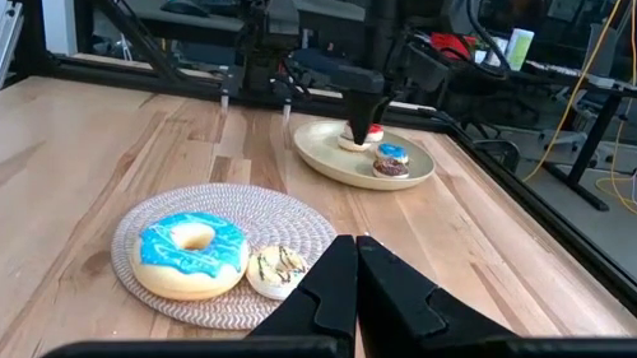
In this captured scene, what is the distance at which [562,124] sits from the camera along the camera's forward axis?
3.232 meters

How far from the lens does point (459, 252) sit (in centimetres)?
43.1

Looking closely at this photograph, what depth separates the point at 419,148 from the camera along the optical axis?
2.113ft

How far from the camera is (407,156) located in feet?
2.025

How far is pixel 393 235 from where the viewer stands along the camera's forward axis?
0.438m

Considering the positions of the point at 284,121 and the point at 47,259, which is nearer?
the point at 47,259

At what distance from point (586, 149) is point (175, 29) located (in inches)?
115.26

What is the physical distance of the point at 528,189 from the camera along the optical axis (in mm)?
582

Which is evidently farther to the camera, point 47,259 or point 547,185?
point 547,185

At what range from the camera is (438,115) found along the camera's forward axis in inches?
32.92

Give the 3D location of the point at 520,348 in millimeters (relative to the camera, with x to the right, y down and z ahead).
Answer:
(17, 14, 35)

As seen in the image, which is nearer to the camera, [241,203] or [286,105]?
[241,203]

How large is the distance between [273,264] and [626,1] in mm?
4002

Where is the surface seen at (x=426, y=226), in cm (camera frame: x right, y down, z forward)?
(12.2, 5.3, 46.8)

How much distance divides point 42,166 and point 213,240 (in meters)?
0.247

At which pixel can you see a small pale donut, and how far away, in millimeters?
[275,268], 314 millimeters

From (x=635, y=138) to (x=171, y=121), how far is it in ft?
14.716

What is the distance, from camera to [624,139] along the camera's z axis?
379.2 cm
